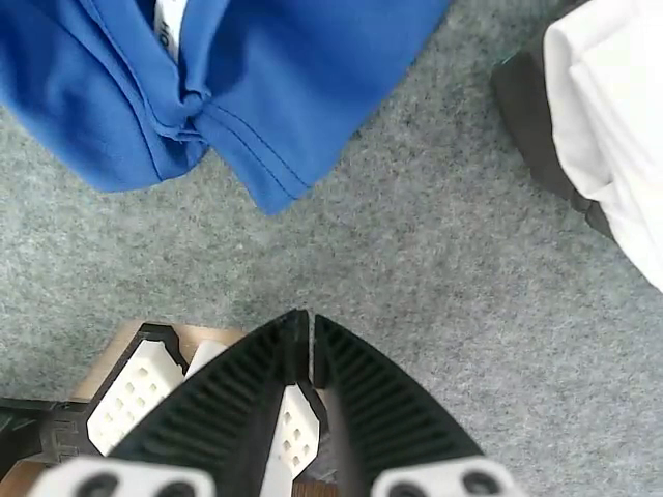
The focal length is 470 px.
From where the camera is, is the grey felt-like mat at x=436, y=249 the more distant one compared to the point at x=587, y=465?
No.
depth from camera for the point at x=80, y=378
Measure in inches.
9.1 in.
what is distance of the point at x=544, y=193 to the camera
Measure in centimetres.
19.7 cm.
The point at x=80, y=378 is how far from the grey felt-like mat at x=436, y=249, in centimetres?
18.4 cm.
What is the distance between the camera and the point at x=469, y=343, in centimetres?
22.6 cm.
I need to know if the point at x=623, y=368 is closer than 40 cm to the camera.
Yes.
